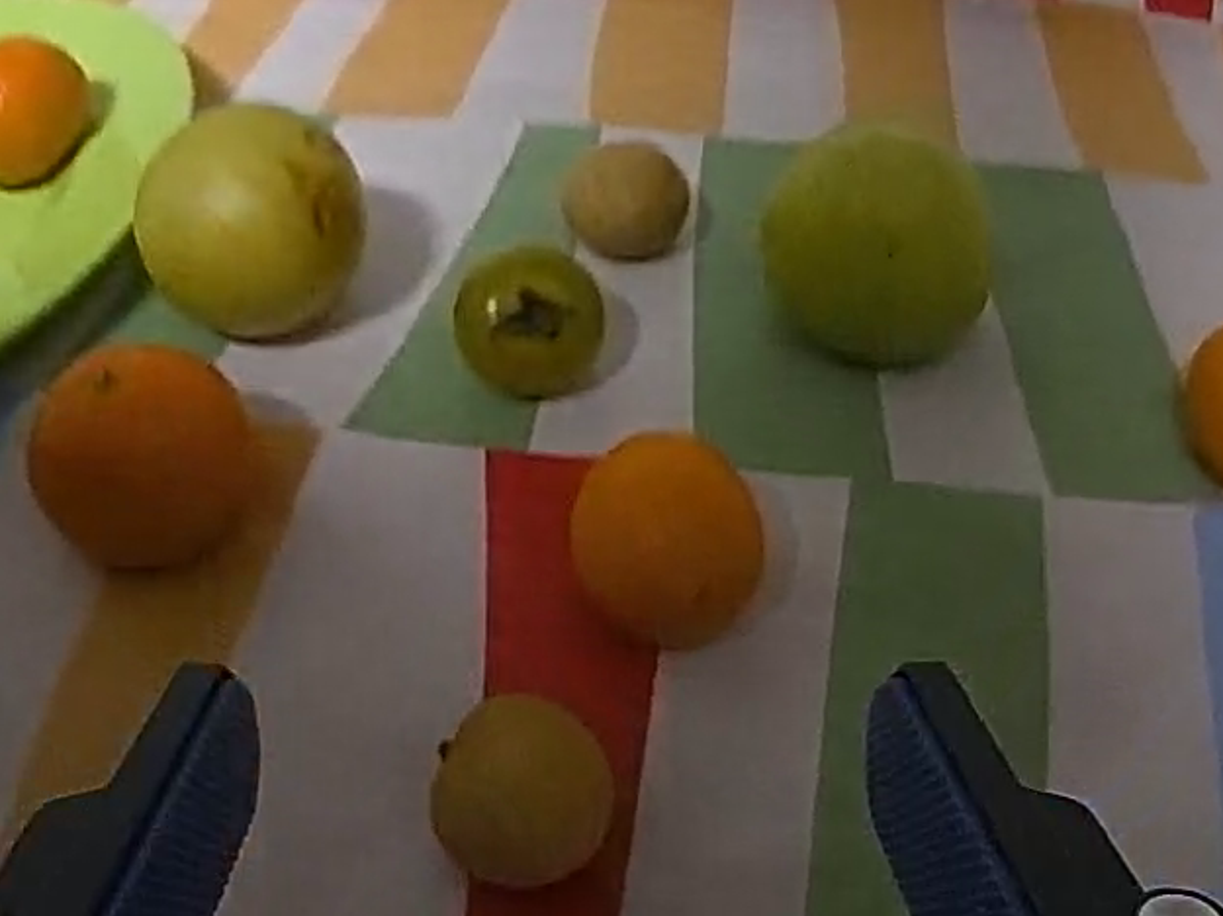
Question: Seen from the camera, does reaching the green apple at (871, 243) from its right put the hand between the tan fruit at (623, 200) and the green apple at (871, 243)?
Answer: no

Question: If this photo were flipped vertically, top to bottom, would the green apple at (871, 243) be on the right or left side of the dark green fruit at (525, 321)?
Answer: right

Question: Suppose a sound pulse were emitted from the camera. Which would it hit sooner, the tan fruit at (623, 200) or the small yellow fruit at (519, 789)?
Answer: the small yellow fruit

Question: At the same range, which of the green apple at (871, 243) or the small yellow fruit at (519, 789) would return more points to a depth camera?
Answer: the green apple

